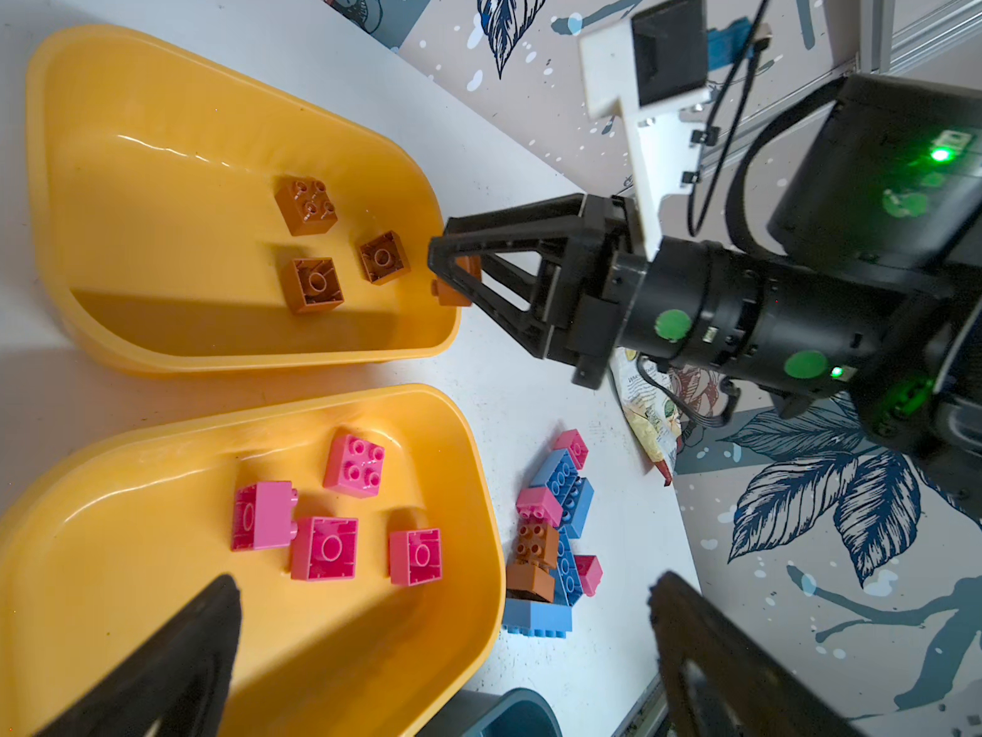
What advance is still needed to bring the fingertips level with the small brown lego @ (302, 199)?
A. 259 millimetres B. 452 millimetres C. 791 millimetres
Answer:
A
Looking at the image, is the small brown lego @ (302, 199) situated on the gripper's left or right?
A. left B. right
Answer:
A
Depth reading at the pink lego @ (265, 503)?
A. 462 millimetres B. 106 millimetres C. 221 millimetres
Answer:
C
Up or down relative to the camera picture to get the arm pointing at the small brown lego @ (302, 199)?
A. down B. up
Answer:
B
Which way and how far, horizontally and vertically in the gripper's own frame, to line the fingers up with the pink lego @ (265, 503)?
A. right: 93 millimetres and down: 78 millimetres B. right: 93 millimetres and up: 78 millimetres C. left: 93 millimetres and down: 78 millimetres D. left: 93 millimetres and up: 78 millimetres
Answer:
C
